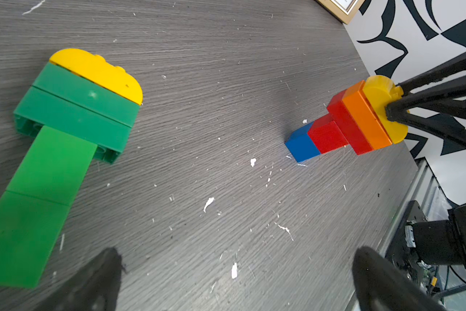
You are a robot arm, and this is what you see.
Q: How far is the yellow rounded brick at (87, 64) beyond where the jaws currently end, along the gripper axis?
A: 0.111 meters.
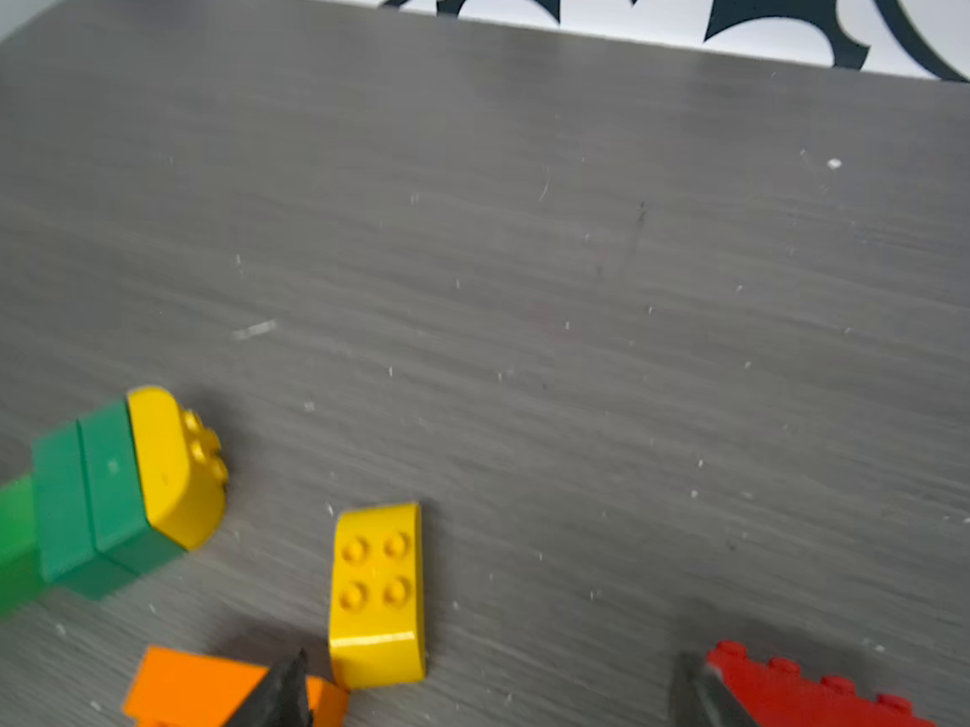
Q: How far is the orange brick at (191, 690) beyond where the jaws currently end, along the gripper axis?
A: 0.053 meters.
